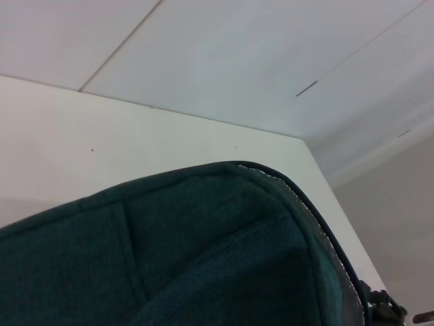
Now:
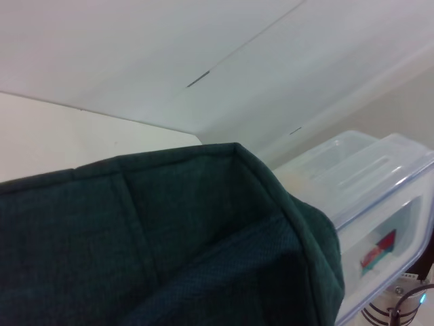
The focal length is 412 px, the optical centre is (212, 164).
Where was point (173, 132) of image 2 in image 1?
[282, 136]
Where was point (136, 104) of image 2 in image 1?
[253, 113]
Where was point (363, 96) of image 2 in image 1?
out of view
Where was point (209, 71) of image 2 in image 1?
[317, 81]
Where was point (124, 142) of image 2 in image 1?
[243, 144]
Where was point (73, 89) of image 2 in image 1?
[206, 102]
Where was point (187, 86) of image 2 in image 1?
[297, 95]
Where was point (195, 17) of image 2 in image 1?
[307, 38]
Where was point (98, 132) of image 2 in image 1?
[223, 137]
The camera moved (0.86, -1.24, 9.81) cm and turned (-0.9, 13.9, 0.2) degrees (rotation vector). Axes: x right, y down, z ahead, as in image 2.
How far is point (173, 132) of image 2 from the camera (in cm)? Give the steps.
Match in image 1: (282, 136)
Lens distortion: small
Corrected for the turn = (282, 136) rotated by (0.9, -13.9, -0.2) degrees = (181, 130)
Disparity in x = 181 - 173 = 8 px, too small to triangulate
Depth ≈ 77.2 cm
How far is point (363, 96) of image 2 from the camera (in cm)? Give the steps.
Match in image 1: out of view, so can't triangulate
Depth ≈ 123.8 cm
